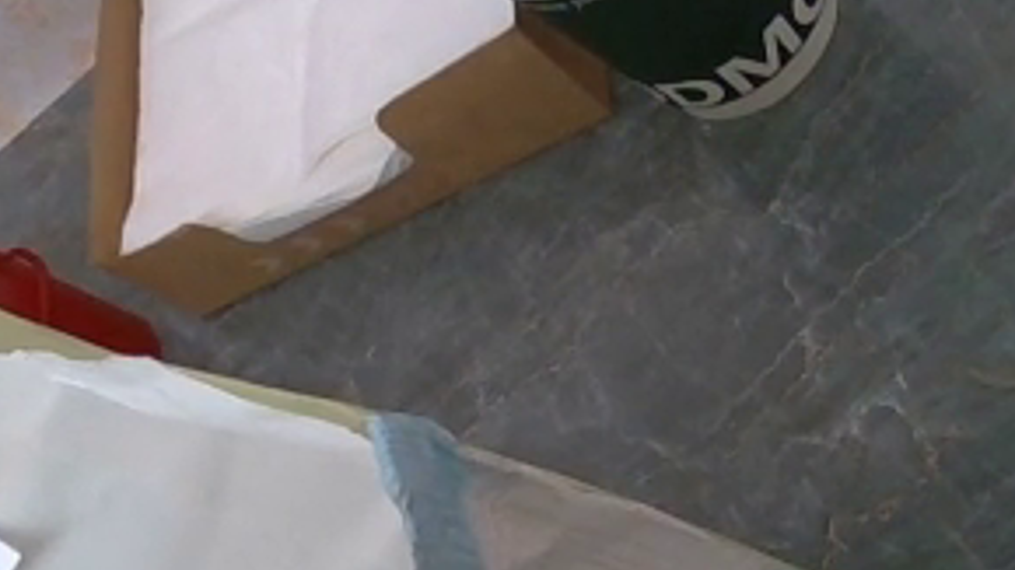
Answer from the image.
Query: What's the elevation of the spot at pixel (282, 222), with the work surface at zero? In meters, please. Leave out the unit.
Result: 0.036
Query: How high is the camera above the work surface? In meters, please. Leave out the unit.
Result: 0.342
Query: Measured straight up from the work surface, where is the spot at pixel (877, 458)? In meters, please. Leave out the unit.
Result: 0.000
